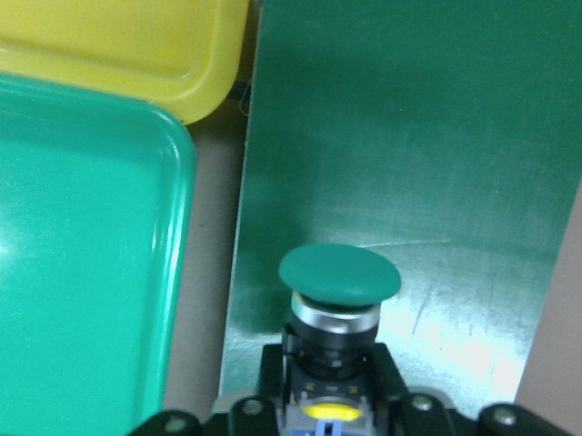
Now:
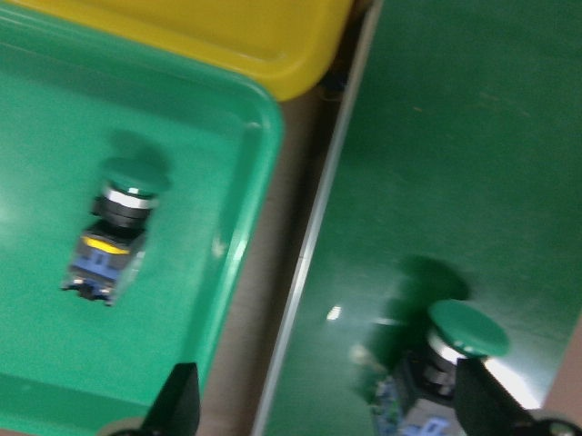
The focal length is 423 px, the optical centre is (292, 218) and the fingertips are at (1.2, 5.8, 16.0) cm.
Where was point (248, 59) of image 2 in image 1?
[156, 81]
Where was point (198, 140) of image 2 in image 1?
[117, 171]
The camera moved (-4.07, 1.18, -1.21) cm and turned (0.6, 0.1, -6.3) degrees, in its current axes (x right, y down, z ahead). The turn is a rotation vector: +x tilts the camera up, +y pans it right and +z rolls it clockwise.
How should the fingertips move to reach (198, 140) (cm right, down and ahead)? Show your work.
Same point in image 1: (117, 171)
Lens distortion: small
With the camera's turn undone = (117, 171) rotated by (-0.6, -0.1, 6.3) degrees = (122, 157)
Shift in x = 122 − 198 = -76 px
Pixels from centre = 122 − 292 = -170 px
Depth = (focal length × move right − pixels from centre × move ahead) / shift = (423 × (-4.07) − (-170) × (-1.21)) / (-76) = (-1721.61 − 205.7) / (-76) = -1927.31 / (-76) = 25.4 cm
Right of the camera = (x − centre x) × depth / focal length = (198 − 292) × 25.4 / 423 = -5.6 cm
Down from the camera = (y − centre y) × depth / focal length = (140 − 218) × 25.4 / 423 = -4.7 cm
From the fingertips = (right, down, depth) − fingertips = (-5.6, -4.7, 25.4) − (1.2, 5.8, 16.0) = (-6.8, -10.5, 9.4) cm
If I closed now, would that point be between the fingertips? no
